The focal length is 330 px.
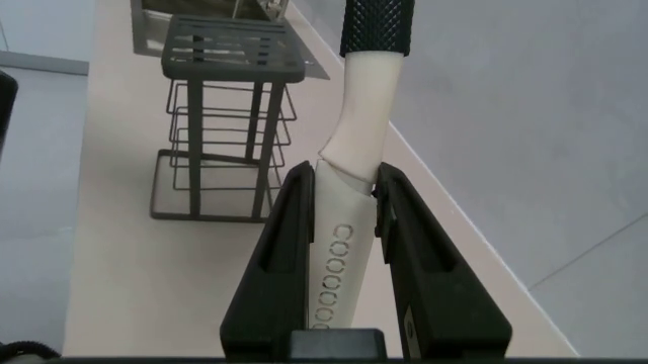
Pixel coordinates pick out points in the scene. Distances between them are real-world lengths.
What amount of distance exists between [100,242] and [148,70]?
34.0cm

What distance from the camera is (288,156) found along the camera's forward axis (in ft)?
1.59

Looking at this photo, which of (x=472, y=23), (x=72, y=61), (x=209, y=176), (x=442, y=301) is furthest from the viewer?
(x=72, y=61)

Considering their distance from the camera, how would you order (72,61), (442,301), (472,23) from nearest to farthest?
(442,301), (472,23), (72,61)

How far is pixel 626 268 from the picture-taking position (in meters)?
0.41

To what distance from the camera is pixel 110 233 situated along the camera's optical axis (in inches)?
13.31

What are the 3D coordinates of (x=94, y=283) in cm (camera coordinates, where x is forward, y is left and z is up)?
(30.1, 20.8, -9.4)

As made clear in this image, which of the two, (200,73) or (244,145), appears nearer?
(200,73)

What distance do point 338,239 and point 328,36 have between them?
0.84 m

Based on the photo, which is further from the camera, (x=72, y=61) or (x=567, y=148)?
(x=72, y=61)

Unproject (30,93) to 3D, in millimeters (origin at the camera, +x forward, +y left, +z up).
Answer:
(1538, 1364, 414)

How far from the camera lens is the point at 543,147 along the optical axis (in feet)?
1.61

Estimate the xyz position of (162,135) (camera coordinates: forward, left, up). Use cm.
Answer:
(45.1, 21.8, 6.3)

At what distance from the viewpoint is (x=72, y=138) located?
1.41 m

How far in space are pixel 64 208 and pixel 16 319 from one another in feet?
1.29

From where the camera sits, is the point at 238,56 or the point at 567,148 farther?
the point at 567,148

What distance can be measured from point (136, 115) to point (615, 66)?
0.64 meters

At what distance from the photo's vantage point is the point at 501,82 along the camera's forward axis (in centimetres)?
54.1

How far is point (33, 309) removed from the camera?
94.4 cm

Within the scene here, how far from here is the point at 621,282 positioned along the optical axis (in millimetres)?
419

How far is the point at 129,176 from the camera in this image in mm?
392

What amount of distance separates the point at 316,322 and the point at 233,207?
11.01 inches

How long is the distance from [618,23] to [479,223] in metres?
0.31
